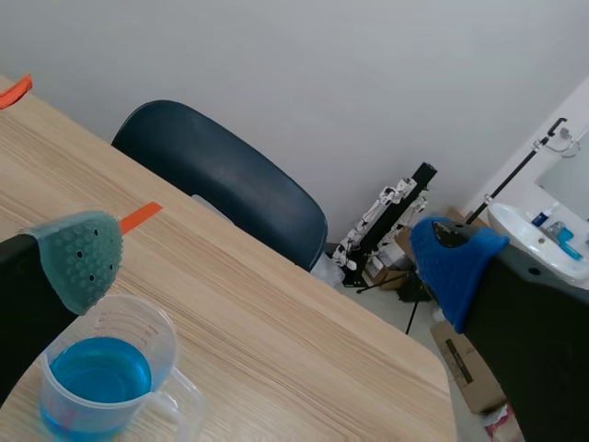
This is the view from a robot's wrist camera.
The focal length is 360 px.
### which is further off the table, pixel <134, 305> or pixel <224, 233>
Pixel <134, 305>

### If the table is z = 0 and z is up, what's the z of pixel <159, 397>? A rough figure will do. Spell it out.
Eight centimetres

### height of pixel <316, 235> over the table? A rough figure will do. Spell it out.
Four centimetres

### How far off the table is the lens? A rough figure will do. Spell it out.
Thirty-five centimetres

